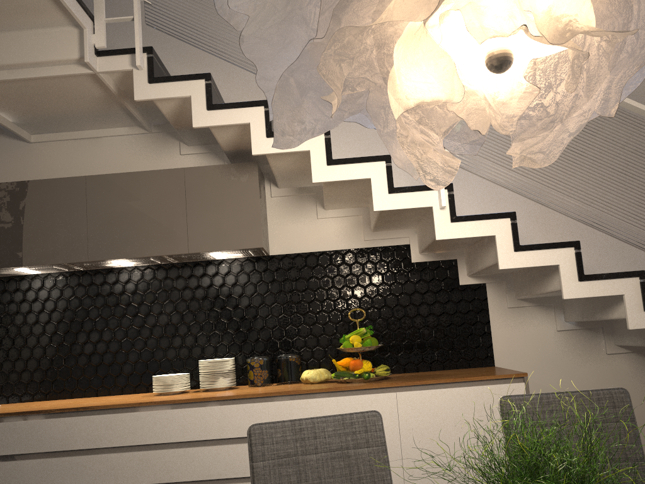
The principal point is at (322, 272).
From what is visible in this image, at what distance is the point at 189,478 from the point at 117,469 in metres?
0.38

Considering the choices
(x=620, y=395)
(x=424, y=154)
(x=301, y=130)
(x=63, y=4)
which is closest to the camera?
(x=424, y=154)

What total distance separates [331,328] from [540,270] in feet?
4.29

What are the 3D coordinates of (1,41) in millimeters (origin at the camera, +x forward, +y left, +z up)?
(2856, 1643, 1181)

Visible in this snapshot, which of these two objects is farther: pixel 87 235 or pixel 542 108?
pixel 87 235

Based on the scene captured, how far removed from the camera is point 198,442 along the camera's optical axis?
297 centimetres

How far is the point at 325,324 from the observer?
11.8ft

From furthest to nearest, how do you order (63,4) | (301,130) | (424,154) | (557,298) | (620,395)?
(557,298), (63,4), (620,395), (301,130), (424,154)

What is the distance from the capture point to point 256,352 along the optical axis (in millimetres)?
3585

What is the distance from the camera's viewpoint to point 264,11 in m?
1.05

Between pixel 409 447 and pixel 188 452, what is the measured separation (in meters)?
1.17

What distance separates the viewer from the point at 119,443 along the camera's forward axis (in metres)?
2.96

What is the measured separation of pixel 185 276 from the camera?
12.0 ft

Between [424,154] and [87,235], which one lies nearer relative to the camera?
[424,154]

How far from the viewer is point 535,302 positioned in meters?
3.58

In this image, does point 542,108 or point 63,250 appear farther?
point 63,250

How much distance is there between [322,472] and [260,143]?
173 cm

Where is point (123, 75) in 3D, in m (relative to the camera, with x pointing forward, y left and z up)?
(3.06, 1.09, 1.08)

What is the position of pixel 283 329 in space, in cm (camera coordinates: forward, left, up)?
(360, 25, -37)

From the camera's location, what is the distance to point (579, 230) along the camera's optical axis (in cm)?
365

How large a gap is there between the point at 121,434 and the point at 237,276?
1.19 m

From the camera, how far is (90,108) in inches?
135

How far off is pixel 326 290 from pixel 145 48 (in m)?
1.75
